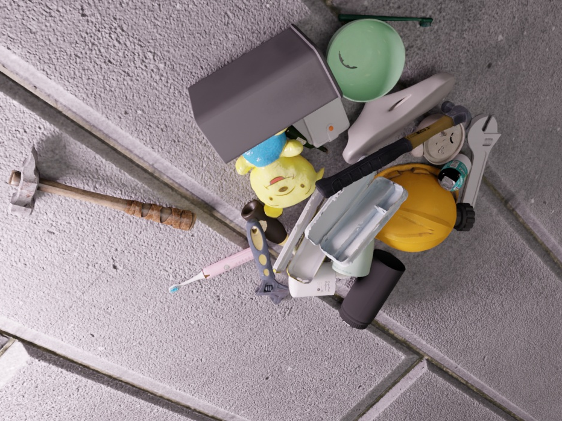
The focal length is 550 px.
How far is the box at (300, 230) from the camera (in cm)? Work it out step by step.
Edge pixels: (321, 193), (276, 272)
Actual size across the view ≈ 18.8 cm
Apparent size = √((321 − 276)² + (272 − 193)²) = 91 px
Distance from the camera = focal length × actual size ÷ apparent size = 550 × 18.8 ÷ 91 = 113.6 cm
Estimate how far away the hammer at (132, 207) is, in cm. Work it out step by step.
Edge pixels: (24, 161), (189, 230)
Actual size across the view ≈ 32.6 cm
Apparent size = √((189 − 24)² + (230 − 161)²) = 179 px
Distance from the camera = focal length × actual size ÷ apparent size = 550 × 32.6 ÷ 179 = 100.2 cm
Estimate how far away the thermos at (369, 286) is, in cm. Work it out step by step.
Edge pixels: (393, 254), (348, 324)
Actual size across the view ≈ 19.6 cm
Apparent size = √((393 − 348)² + (324 − 254)²) = 83 px
Distance from the camera = focal length × actual size ÷ apparent size = 550 × 19.6 ÷ 83 = 129.9 cm
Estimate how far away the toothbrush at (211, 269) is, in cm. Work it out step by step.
Edge pixels: (168, 291), (252, 252)
Actual size across the view ≈ 19.4 cm
Apparent size = √((252 − 168)² + (291 − 252)²) = 93 px
Distance from the camera = focal length × actual size ÷ apparent size = 550 × 19.4 ÷ 93 = 114.7 cm
